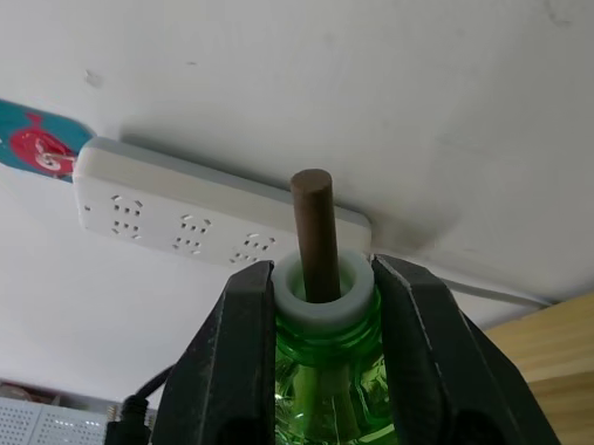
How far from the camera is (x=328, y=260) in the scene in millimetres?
86

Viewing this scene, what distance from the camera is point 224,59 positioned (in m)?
0.211

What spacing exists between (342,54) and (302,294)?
0.137 meters

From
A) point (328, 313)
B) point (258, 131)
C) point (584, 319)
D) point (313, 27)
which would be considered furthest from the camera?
point (584, 319)

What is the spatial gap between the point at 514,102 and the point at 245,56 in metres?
0.122

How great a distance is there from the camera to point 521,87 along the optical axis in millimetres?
198

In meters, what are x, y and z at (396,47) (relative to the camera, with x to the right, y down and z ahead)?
(0.042, -0.073, 0.192)

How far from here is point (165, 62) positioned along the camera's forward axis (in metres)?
0.218

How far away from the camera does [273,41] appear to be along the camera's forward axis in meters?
0.199

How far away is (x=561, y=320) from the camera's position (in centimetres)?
36.9

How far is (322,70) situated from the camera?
207mm

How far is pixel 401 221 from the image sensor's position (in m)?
0.299

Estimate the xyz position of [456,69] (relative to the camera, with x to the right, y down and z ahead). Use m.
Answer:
(0.068, -0.065, 0.196)

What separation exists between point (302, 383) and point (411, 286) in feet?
0.098

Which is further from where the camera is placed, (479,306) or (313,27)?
(479,306)

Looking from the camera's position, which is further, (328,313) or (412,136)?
(412,136)

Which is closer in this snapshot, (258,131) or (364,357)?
(364,357)

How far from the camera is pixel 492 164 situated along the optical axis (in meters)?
0.240

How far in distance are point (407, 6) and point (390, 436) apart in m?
0.154

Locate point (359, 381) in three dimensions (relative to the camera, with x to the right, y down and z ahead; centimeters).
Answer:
(1.2, 3.1, 9.0)

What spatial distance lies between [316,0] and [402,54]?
42 mm

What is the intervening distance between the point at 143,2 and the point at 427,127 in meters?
0.142

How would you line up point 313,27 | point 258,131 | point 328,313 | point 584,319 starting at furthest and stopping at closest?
point 584,319, point 258,131, point 313,27, point 328,313
